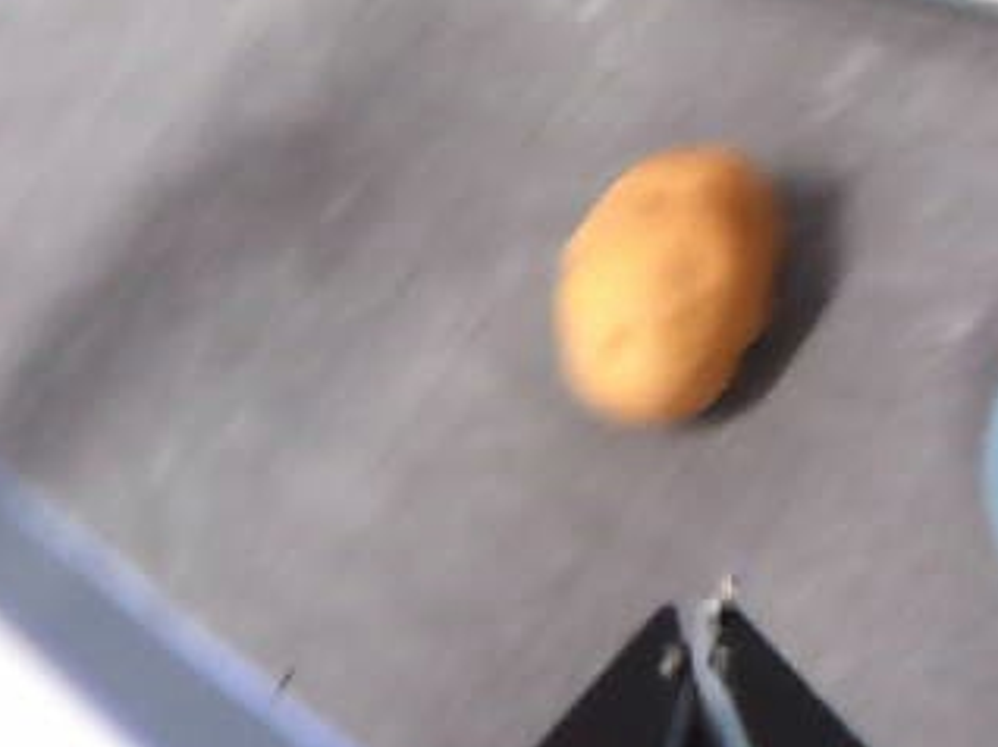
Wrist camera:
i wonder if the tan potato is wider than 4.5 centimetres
yes
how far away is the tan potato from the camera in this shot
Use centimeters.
Looks like 42.7 centimetres.
